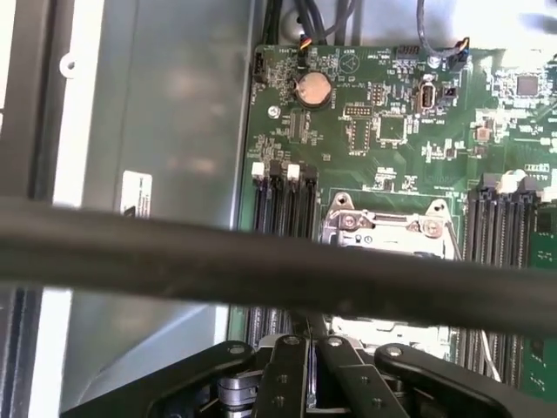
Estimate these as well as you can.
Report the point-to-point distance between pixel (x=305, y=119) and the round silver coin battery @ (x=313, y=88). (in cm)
Approx. 1.9 cm.
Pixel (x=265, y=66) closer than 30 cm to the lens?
Yes.
